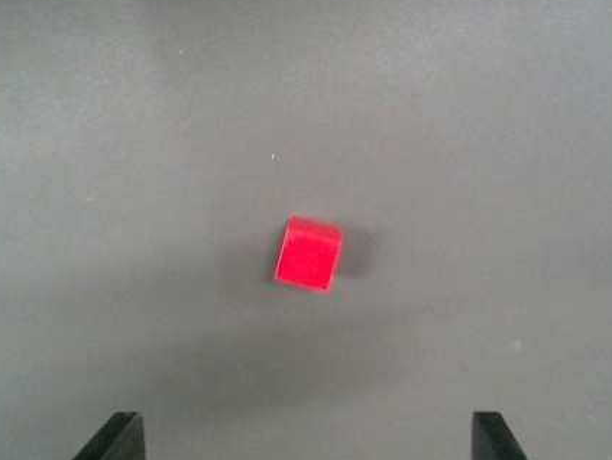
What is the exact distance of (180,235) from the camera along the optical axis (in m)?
0.388

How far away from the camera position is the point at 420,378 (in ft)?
1.313

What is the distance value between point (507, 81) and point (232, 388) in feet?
0.934

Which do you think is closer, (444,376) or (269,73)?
(269,73)

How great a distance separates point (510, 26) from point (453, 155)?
0.289ft

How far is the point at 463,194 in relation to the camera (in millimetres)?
378

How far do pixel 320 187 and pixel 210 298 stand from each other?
109mm

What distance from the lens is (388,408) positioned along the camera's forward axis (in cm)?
40.6

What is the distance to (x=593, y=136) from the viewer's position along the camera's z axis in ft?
1.181

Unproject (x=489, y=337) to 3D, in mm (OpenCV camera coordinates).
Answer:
(131, 77, 392)

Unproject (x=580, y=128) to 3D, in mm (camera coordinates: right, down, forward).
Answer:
(181, -67, 359)

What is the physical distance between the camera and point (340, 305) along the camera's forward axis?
393 millimetres

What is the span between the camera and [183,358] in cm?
40.3

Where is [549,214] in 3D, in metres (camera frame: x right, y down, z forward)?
(0.166, -0.010, 0.374)

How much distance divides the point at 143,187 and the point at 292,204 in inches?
3.94

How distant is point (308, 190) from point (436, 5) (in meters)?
0.144

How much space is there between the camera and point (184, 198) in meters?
0.384

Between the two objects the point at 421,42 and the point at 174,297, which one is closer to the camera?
the point at 421,42

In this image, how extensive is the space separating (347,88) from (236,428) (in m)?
0.256

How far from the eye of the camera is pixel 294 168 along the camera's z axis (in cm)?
37.9

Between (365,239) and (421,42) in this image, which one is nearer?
(421,42)
